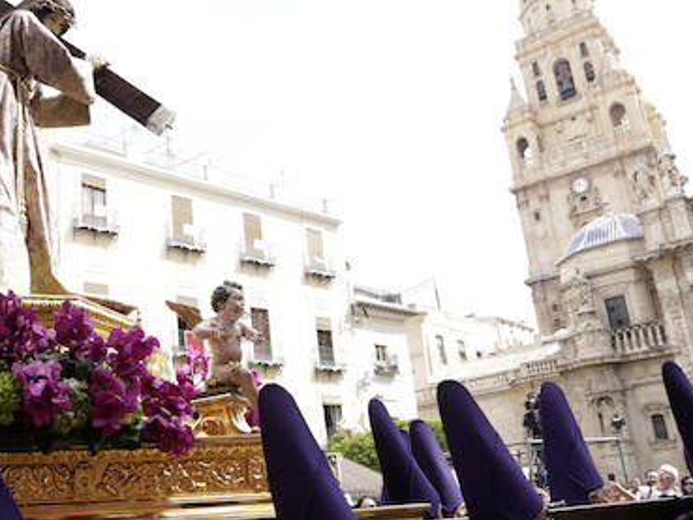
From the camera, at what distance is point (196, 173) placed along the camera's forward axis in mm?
27250

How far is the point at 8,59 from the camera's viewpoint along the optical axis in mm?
4573

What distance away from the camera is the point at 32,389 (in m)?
2.81

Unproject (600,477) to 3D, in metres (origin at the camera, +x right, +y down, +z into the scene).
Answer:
(1.55, 1.37, 4.97)

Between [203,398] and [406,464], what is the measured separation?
1350 millimetres

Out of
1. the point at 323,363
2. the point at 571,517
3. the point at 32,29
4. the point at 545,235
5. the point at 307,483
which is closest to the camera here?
the point at 307,483

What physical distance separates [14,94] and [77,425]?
2422mm

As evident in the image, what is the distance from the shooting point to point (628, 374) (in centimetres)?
3364

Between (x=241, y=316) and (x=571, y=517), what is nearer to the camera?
(x=571, y=517)

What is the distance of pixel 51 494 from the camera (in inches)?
116

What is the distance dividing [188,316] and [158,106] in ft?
5.52

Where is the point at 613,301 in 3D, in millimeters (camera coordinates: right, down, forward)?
(11479, 1865, 35246)

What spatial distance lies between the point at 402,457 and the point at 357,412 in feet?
79.6

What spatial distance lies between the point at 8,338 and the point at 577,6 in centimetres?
6409

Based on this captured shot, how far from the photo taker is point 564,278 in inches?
1440

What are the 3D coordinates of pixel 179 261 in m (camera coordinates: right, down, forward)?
(-5.74, 0.08, 25.26)

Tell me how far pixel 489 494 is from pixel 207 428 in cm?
141

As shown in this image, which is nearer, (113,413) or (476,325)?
(113,413)

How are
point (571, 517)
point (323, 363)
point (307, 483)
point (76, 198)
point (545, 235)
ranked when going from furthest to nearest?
point (545, 235) > point (323, 363) > point (76, 198) > point (571, 517) > point (307, 483)

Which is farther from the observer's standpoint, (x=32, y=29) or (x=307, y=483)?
(x=32, y=29)

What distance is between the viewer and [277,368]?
2578cm

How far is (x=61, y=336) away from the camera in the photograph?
3136 mm

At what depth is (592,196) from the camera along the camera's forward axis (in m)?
55.7
